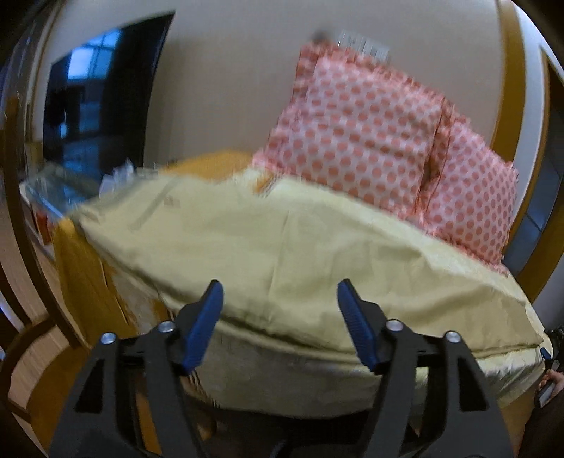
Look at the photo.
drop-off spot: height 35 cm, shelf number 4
The point at x=191, y=110: less than 140 cm from camera?
Answer:
Yes
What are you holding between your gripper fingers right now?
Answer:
Nothing
Estimate, in the real 3D scene, the distance from the bed at x=282, y=381 to the spot at x=282, y=254. (in cm) Roughly is fine. Answer in a sentence.
Answer:
A straight line from the bed at x=282, y=381 to the spot at x=282, y=254 would be 14 cm long.
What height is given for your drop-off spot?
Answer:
The height given for the drop-off spot is 35 cm.
How far does the point at x=336, y=122 sit from the point at x=185, y=179, in cm? Roughly is fine. Answer in a sentence.
Answer:
The point at x=336, y=122 lies at a distance from the point at x=185, y=179 of about 42 cm.
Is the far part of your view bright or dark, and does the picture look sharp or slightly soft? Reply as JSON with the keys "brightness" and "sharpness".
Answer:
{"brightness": "bright", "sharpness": "slightly soft"}
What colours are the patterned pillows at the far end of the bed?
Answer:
The pillows are pinkish red and white.
